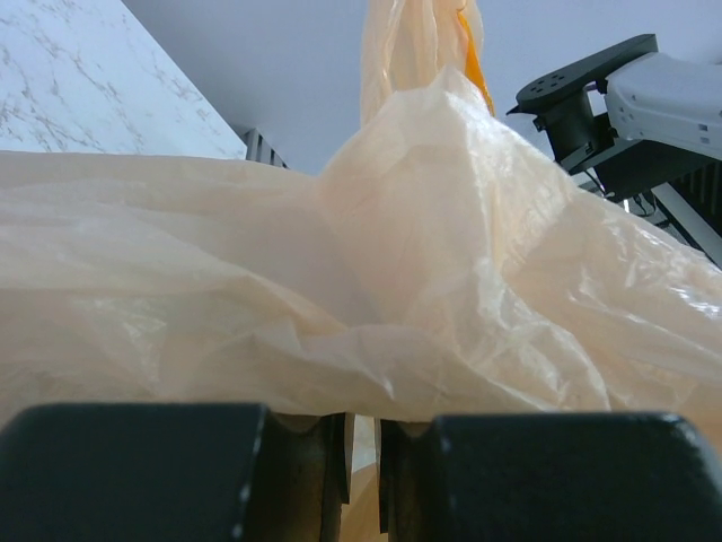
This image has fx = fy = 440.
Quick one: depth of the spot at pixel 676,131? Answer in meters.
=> Looks like 0.332 m.
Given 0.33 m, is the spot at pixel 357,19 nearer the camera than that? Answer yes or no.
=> No
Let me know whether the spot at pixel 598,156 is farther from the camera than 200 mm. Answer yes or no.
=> Yes
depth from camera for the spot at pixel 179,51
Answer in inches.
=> Estimated at 22.2 in.
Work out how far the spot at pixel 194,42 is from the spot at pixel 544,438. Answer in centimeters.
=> Somewhere around 65.7 cm.
